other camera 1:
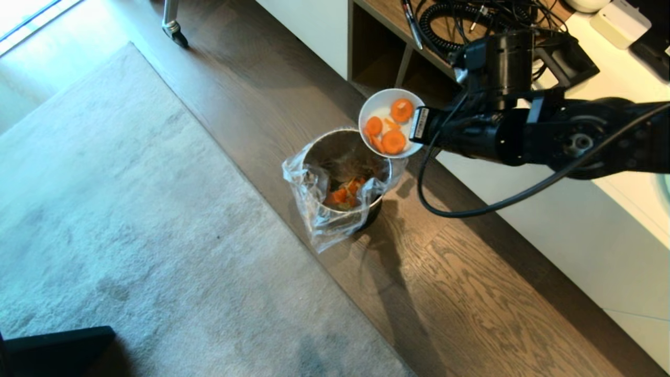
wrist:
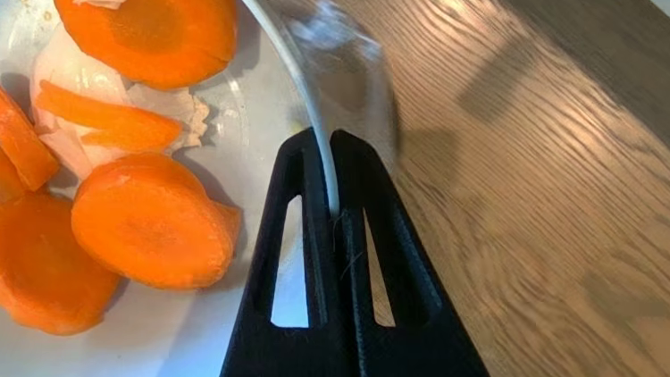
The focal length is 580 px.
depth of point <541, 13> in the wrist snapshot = 50.6 cm
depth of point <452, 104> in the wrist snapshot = 53.4 cm
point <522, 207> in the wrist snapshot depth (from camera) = 53.8 cm
